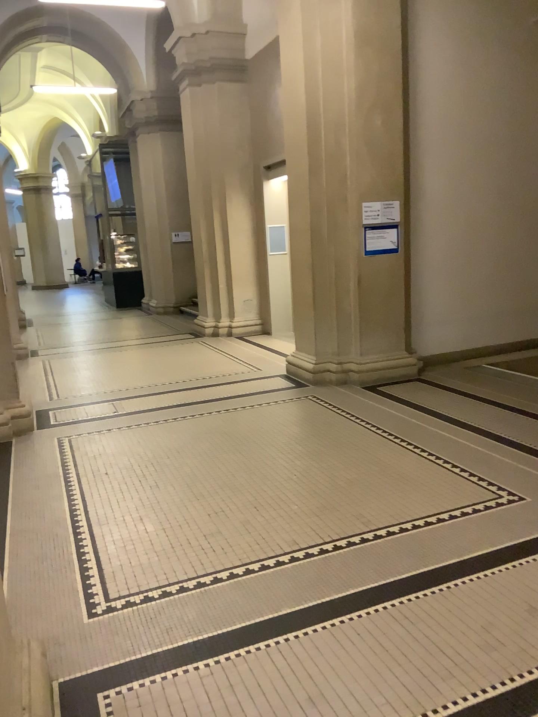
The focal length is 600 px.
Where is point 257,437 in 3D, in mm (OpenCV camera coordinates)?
(-78, 670, 4617)

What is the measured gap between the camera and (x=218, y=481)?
3809 millimetres

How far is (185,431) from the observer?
15.9 ft

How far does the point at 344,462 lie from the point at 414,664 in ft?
6.40

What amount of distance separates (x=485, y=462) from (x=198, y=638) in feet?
7.59

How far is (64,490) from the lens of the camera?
376 cm

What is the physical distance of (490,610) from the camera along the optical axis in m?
2.38

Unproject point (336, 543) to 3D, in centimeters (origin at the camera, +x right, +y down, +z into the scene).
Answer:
(34, 96, 295)

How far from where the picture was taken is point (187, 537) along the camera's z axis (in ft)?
10.1

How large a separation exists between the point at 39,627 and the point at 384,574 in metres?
1.47

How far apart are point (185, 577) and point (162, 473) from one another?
1323mm

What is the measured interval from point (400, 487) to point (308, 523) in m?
0.70

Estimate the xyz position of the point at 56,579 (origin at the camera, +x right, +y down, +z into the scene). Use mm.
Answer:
(-969, 1049, 2725)

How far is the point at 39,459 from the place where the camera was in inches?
171

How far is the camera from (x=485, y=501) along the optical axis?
3.30 metres

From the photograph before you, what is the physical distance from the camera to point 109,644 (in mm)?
2283

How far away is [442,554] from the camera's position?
280 centimetres
